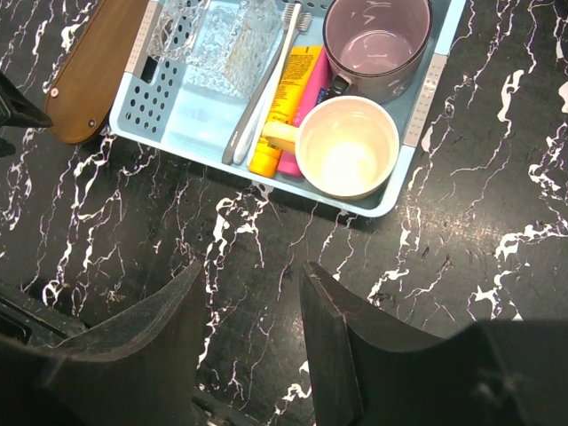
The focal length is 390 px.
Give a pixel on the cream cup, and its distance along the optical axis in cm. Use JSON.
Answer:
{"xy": [347, 146], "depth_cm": 31.5}

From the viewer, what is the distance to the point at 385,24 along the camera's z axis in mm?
388

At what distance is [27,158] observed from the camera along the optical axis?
20.37 inches

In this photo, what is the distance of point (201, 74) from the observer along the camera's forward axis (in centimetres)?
46.1

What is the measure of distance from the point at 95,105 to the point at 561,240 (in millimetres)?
522

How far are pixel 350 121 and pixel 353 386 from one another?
27.5 cm

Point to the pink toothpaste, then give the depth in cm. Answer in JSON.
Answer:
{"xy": [308, 89], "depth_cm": 39.3}

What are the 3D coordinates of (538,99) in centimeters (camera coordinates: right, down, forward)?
(23.9, -10.7, 37.8)

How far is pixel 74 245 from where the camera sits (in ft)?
1.592

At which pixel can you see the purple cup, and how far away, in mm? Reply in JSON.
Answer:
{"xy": [374, 40], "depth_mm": 405}

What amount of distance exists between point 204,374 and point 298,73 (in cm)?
34.9

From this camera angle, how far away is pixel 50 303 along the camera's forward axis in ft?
1.598

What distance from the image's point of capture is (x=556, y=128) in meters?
0.373

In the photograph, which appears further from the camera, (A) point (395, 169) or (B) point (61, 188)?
(B) point (61, 188)

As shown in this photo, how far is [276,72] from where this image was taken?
16.73 inches

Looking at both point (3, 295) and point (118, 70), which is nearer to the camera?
point (118, 70)

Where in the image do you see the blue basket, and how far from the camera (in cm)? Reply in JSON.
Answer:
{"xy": [420, 98], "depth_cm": 32.0}

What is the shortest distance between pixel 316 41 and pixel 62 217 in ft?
1.283

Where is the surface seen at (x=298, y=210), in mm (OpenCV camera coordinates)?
(15, -2, 421)

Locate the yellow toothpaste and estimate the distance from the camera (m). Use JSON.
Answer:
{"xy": [280, 98], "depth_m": 0.409}

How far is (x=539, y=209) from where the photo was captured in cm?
36.9

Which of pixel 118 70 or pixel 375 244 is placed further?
pixel 118 70
